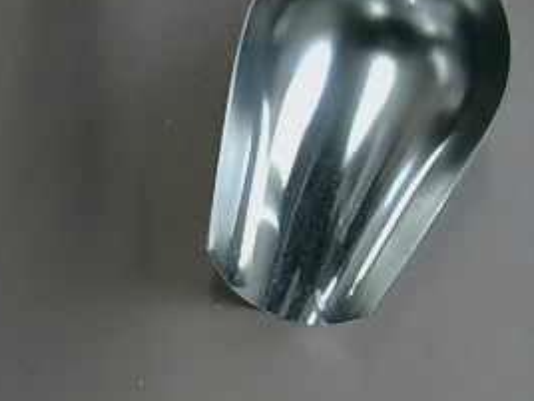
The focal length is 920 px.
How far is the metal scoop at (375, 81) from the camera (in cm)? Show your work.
Actual size ≈ 9.5 cm
Opposite edges: (240, 48), (495, 112)
Apparent size = √((495 - 240)² + (112 - 48)²) = 263 px
Distance from the camera = focal length · actual size / apparent size = 920 · 9.5 / 263 = 33.2 cm
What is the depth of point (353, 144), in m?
0.343
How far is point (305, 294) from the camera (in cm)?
34.9
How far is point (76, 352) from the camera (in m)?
0.365
